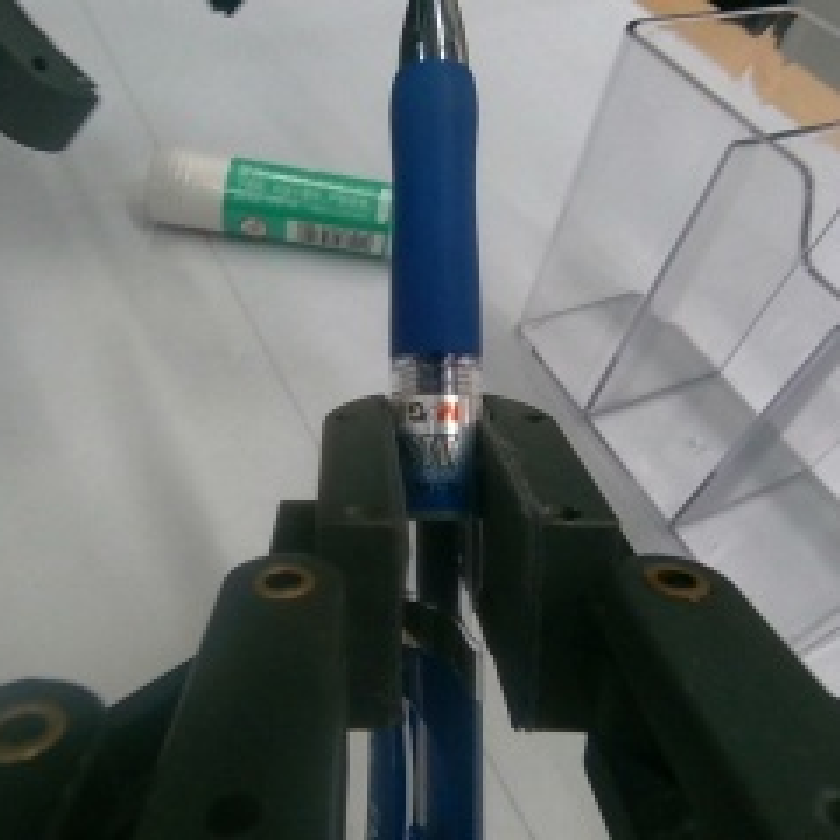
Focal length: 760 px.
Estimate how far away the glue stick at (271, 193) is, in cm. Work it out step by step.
Physical size ≈ 2.4 cm
Edges: (265, 240), (276, 167)
Size in pixels = √((276 − 265)² + (240 − 167)²) = 74 px
Depth = focal length × physical size ÷ size in pixels = 760 × 2.4 ÷ 74 = 24.6 cm
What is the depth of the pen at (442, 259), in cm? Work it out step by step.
Physical size ≈ 1.1 cm
Edges: (393, 259), (477, 259)
Size in pixels = 477 − 393 = 84 px
Depth = focal length × physical size ÷ size in pixels = 760 × 1.1 ÷ 84 = 10.0 cm
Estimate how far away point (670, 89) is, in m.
0.17
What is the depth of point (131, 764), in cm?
6.0
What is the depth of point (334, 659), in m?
0.06
